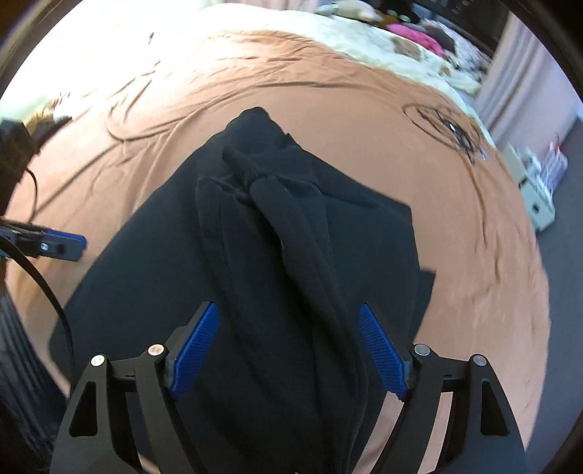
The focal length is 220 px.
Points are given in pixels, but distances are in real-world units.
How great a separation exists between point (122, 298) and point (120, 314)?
0.049ft

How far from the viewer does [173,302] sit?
0.162 m

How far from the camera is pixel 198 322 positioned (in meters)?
0.091

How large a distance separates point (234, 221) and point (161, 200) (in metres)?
0.091

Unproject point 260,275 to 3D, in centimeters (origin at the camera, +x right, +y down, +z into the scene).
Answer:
(-2.2, 2.1, 16.8)

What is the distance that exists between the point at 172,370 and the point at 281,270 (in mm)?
116

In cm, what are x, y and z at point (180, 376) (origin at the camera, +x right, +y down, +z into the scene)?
(-3.6, 4.3, 6.2)

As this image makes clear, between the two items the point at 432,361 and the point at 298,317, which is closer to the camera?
the point at 432,361

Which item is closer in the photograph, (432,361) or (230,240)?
(432,361)

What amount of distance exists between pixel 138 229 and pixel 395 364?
0.226 m

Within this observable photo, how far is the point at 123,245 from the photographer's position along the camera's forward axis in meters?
0.178

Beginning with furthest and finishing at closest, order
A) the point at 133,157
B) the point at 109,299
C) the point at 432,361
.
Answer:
the point at 133,157
the point at 109,299
the point at 432,361

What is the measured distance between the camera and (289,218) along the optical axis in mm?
166

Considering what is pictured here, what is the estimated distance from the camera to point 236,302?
0.523ft

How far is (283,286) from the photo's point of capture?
0.543 ft

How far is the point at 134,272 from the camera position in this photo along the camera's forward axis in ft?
0.552

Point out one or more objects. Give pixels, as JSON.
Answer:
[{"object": "pale blanket", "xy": [364, 40]}, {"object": "ribbed cuff", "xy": [244, 166]}]

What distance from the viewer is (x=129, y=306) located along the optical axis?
15.6cm
